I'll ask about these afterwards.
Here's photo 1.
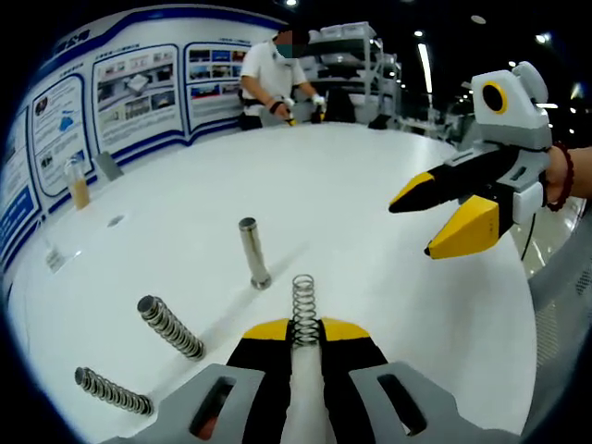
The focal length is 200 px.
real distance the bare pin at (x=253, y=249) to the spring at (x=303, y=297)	51 mm
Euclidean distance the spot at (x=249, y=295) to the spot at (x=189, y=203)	215 mm
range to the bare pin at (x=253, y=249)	128 mm
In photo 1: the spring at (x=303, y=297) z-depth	138 mm
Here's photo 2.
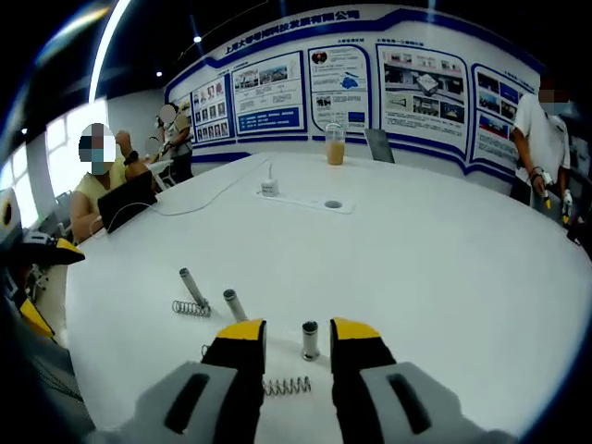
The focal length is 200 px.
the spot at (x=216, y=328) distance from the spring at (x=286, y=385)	101 mm
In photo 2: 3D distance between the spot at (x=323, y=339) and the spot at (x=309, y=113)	2314 mm
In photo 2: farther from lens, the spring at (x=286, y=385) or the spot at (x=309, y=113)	the spot at (x=309, y=113)
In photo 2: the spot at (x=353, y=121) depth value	1790 mm
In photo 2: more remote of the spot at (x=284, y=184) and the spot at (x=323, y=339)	the spot at (x=284, y=184)
